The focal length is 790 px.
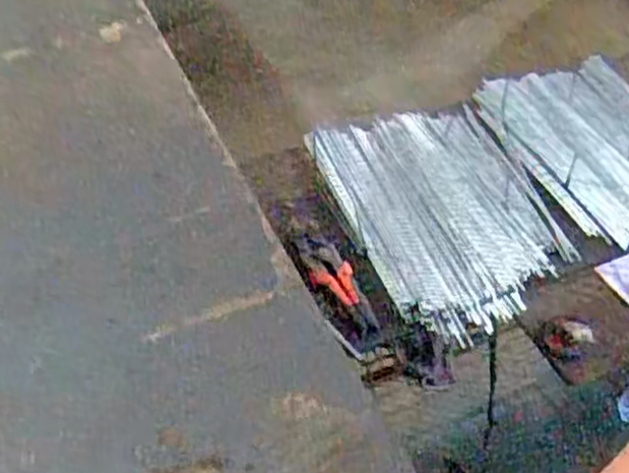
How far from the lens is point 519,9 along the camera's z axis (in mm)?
2590

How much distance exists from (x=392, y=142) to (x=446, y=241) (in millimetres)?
207

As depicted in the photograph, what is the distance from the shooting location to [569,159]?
1007mm

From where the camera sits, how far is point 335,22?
2371 millimetres

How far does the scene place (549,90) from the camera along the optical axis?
110.8 cm

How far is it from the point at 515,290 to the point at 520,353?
15.45 inches

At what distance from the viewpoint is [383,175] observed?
1.041 meters

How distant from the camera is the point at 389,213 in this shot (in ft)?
3.200

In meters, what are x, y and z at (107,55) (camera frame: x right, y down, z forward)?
(-0.236, -0.211, 1.027)

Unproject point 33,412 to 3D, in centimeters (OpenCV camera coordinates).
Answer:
(-21.0, 13.7, 64.4)

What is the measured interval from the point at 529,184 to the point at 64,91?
58.3cm

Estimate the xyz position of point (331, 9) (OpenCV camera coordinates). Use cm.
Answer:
(6.3, -63.0, 231.3)

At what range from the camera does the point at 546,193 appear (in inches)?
38.59

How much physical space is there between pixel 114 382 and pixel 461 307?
1.248 feet

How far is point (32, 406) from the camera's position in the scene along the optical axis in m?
0.647

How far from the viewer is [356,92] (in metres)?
2.534
